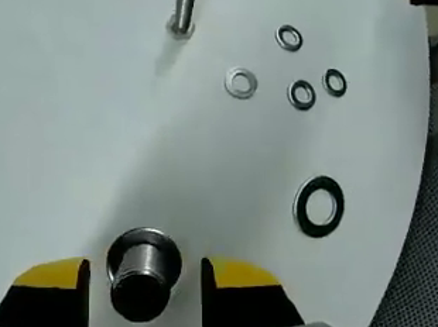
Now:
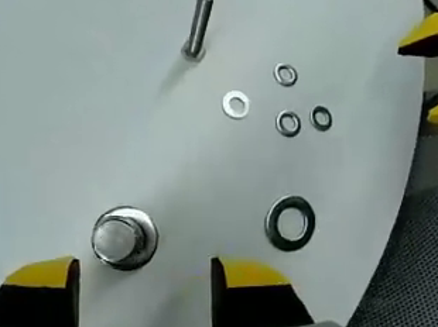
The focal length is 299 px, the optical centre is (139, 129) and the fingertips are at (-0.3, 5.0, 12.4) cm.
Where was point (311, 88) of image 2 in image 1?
[318, 50]
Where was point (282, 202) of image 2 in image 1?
[308, 184]
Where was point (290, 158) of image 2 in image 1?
[309, 134]
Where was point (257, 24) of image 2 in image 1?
out of view
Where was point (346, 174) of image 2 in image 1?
[368, 141]
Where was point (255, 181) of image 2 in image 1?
[275, 164]
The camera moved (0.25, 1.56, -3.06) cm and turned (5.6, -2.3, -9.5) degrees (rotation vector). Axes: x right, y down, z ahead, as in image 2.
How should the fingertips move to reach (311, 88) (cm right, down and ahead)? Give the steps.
Same point in image 1: (318, 50)
Lens distortion: too large to triangulate
Depth by eye ≈ 20.0 cm
Right of the camera ≈ 13.1 cm
Down from the camera ≈ -3.1 cm
Offset = (right, down, depth) − fingertips = (13.1, -3.1, 20.0) − (-0.3, 5.0, 12.4) = (13.4, -8.1, 7.6) cm
Would closing now pinch that exact spot? no
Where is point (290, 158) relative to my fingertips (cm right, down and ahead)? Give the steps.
Same point in image 1: (309, 134)
Lens distortion: significant, but it mostly cancels in the depth
Corrected for the turn = (309, 134) rotated by (-5.6, 2.3, 9.5) degrees = (321, 194)
Shift in y = 194 − 158 = 36 px
Pixels from centre = 194 − 129 = 65 px
Depth = (focal length × move down − pixels from centre × move ahead) / shift = (299 × 1.56 − 65 × (-3.06)) / 36 = (466.44 − (-198.9)) / 36 = 665.34 / 36 = 18.5 cm
Right of the camera ≈ 10.3 cm
Down from the camera ≈ 2.0 cm
Offset = (right, down, depth) − fingertips = (10.3, 2.0, 18.5) − (-0.3, 5.0, 12.4) = (10.6, -3.0, 6.1) cm
Would closing now pinch that exact spot? no
